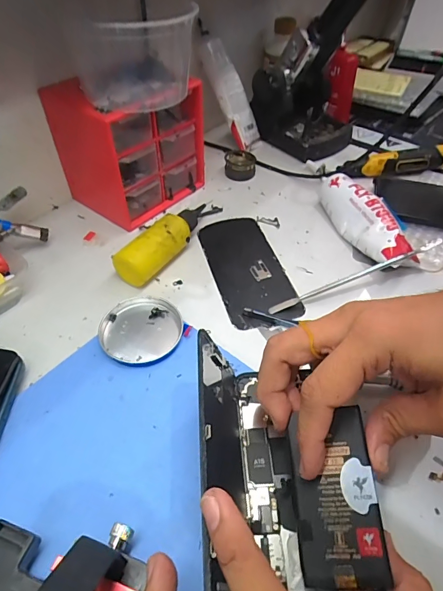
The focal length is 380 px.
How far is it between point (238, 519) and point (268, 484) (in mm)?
84

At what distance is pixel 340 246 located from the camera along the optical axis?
1.297 ft

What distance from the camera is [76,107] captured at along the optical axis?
13.71 inches

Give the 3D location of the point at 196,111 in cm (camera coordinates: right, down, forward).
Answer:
(-2.6, -19.5, 40.3)

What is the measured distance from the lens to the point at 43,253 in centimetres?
39.0

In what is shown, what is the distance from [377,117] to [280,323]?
0.453 metres

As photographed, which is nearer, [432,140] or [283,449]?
[283,449]

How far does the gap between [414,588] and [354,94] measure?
0.607 metres

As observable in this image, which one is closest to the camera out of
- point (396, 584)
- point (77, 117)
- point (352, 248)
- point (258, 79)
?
point (396, 584)

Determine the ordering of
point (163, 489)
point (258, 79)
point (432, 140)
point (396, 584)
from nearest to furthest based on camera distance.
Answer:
point (396, 584) < point (163, 489) < point (258, 79) < point (432, 140)

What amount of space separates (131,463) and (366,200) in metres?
0.326

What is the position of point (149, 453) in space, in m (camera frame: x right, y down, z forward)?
(-0.047, 0.103, 0.249)

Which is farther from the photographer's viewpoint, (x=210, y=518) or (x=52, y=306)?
(x=52, y=306)

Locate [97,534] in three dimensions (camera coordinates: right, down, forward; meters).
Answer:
(-0.070, 0.136, 0.218)

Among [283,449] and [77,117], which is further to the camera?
[77,117]

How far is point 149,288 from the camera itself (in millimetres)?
357

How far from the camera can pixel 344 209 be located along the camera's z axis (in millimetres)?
402

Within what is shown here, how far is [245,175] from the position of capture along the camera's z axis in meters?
0.479

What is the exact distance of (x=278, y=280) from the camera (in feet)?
1.188

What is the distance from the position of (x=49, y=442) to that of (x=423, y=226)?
40.2 centimetres

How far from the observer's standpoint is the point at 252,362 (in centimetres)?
29.6

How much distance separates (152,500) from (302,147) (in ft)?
1.459

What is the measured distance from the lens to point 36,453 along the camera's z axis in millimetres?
247
